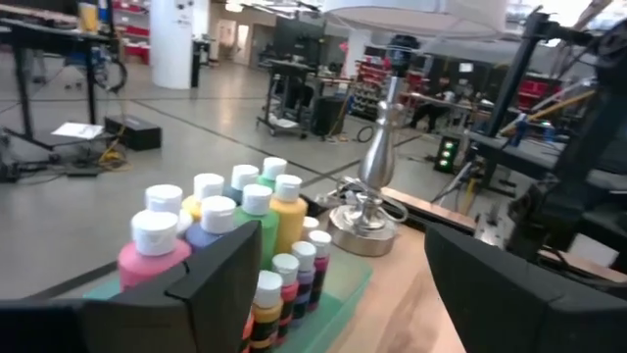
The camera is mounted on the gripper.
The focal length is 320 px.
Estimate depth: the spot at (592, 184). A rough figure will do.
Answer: 0.76 meters
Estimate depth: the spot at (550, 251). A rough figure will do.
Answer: 0.62 meters
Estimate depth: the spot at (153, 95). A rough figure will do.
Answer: 4.93 meters
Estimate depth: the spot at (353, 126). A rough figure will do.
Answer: 5.45 meters
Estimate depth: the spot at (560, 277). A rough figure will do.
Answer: 0.07 meters
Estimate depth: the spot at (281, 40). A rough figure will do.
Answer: 3.80 meters
